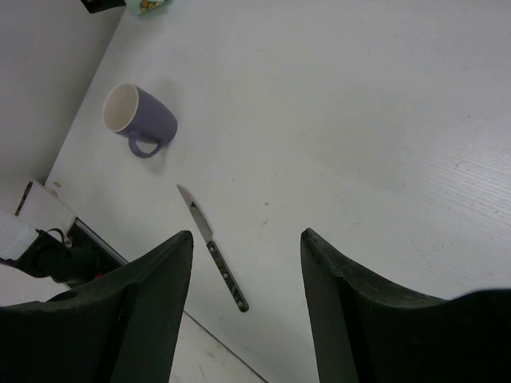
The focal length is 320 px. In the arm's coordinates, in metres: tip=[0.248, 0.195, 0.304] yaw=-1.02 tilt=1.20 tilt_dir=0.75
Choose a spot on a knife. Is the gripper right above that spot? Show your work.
Knife: pixel (197, 215)
Spot straight below the gripper: (354, 263)
Error right in the image ≈ -0.235 m
Error up in the image ≈ 0.082 m
Image right, in the arm's axes = (cos(yaw), sin(yaw)) = (cos(-1.02), sin(-1.02)) = (0.523, -0.852)
Image up, in the arm's axes = (-sin(yaw), cos(yaw)) = (0.852, 0.523)
Move = error right * image right + error up * image up = -0.235 * (0.523, -0.852) + 0.082 * (0.852, 0.523) = (-0.053, 0.243) m
Goal = tip + move = (0.248, 0.195) + (-0.053, 0.243) = (0.195, 0.438) m
Distance to move = sqrt((-0.053)^2 + 0.243^2) = 0.249 m
Lined up (within 0.02 m)? 0.249 >= 0.02, so no
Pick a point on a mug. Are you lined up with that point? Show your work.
Mug: pixel (133, 115)
Spot straight below the gripper: (354, 263)
Error right in the image ≈ -0.277 m
Error up in the image ≈ 0.218 m
Image right, in the arm's axes = (cos(yaw), sin(yaw)) = (cos(-1.02), sin(-1.02)) = (0.523, -0.852)
Image up, in the arm's axes = (-sin(yaw), cos(yaw)) = (0.852, 0.523)
Move = error right * image right + error up * image up = -0.277 * (0.523, -0.852) + 0.218 * (0.852, 0.523) = (0.041, 0.350) m
Goal = tip + move = (0.248, 0.195) + (0.041, 0.350) = (0.289, 0.545) m
Distance to move = sqrt(0.041^2 + 0.350^2) = 0.352 m
Lined up (within 0.02 m)? 0.352 >= 0.02, so no
